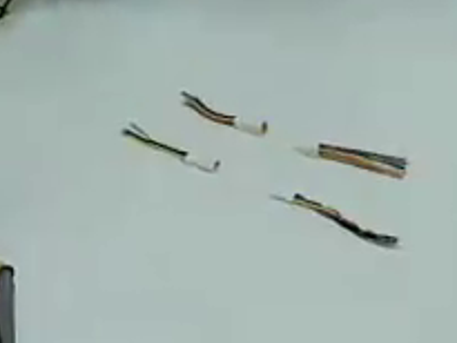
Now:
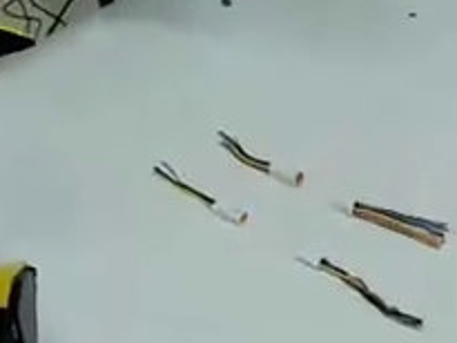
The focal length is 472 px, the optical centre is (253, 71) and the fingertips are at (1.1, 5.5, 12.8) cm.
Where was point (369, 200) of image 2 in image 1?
[333, 142]
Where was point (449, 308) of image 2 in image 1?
[420, 232]
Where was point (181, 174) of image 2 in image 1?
[150, 133]
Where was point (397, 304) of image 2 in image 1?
[372, 227]
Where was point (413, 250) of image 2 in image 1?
[378, 181]
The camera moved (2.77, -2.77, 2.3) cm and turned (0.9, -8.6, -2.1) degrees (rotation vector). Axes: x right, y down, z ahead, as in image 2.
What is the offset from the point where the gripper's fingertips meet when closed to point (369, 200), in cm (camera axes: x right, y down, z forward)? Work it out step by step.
In image 1: (333, 142)
Lens distortion: too large to triangulate
Estimated depth ≈ 31.7 cm
Right of the camera ≈ 8.2 cm
Down from the camera ≈ 9.1 cm
From the fingertips = (right, down, depth) - fingertips = (8.2, 9.1, 31.7) - (1.1, 5.5, 12.8) = (7.1, 3.6, 18.9) cm
Between the fingers? no
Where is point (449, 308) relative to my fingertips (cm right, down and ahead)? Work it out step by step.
In image 1: (420, 232)
Lens distortion: too large to triangulate
Estimated depth ≈ 22.7 cm
Right of the camera ≈ 11.1 cm
Down from the camera ≈ 13.5 cm
From the fingertips = (right, down, depth) - fingertips = (11.1, 13.5, 22.7) - (1.1, 5.5, 12.8) = (10.0, 8.0, 9.9) cm
Between the fingers? no
